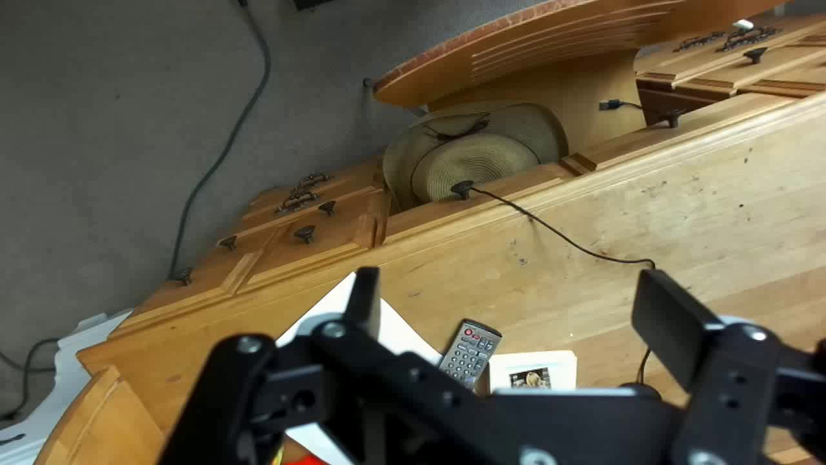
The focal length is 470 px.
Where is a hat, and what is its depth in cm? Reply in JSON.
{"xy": [477, 141], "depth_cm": 74.6}
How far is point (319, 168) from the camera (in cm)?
124.5
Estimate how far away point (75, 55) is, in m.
1.14
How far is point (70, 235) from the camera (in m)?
1.30
